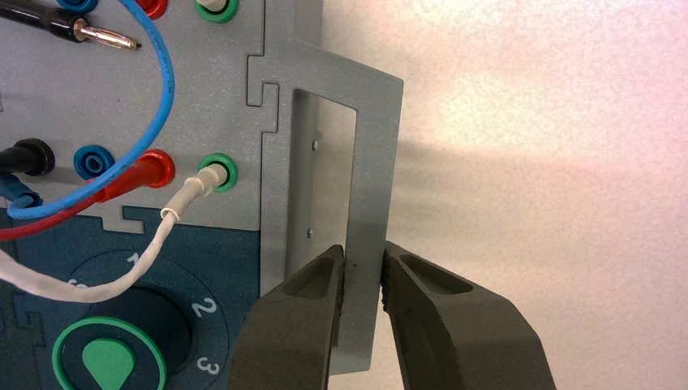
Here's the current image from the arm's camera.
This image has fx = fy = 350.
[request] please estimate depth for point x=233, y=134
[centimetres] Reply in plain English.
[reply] The picture puts point x=233, y=134 at a depth of 11.7 centimeters.
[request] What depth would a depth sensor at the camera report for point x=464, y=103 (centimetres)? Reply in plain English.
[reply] Seen from the camera, point x=464, y=103 lies at a depth of 18.5 centimeters.
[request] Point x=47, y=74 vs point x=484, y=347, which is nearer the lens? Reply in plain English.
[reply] Of point x=484, y=347 and point x=47, y=74, the one nearer the lens is point x=484, y=347.
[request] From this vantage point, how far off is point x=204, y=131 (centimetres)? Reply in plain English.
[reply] The estimated depth of point x=204, y=131 from the camera is 11.7 centimeters.
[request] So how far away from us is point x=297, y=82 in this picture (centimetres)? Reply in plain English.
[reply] The distance between the lens and point x=297, y=82 is 11.1 centimeters.
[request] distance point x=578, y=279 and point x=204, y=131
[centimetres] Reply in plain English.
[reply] Measured in 3D, the distance from point x=578, y=279 to point x=204, y=131 is 22.1 centimeters.
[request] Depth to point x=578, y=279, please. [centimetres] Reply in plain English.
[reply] The picture puts point x=578, y=279 at a depth of 20.5 centimeters.
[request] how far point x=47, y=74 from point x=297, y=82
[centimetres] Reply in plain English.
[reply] From point x=47, y=74 to point x=297, y=82 it is 8.5 centimeters.
